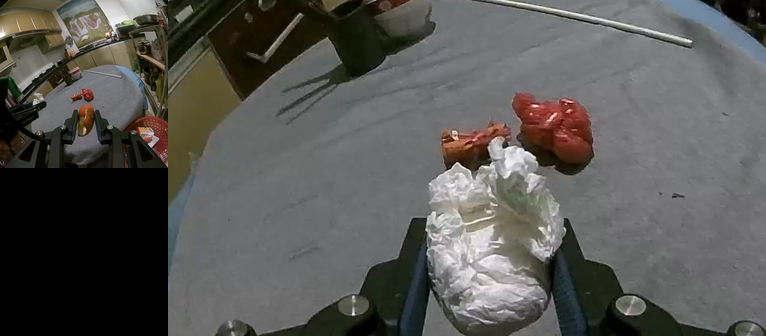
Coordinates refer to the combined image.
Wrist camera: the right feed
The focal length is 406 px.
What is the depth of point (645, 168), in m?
0.346
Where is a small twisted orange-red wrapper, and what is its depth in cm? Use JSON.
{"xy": [470, 141], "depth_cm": 39.6}
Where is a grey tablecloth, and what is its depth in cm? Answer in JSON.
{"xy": [684, 136], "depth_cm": 36.0}
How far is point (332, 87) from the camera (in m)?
0.616
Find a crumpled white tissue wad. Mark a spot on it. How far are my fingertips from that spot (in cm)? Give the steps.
Where the fingertips would meet: pixel (484, 231), depth ≈ 13.1 cm
Crumpled white tissue wad: pixel (489, 247), depth ≈ 10.3 cm
Forward = object depth - fingertip depth = 10.3 - 13.1 = -2.8 cm
Right of the fingertips ≈ 0.2 cm
Down from the fingertips ≈ -0.3 cm
Straight-line distance = √(forward² + right² + down²) = √((-2.8)² + 0.2² + (-0.3)²) = 2.8 cm
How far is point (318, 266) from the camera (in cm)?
34.9
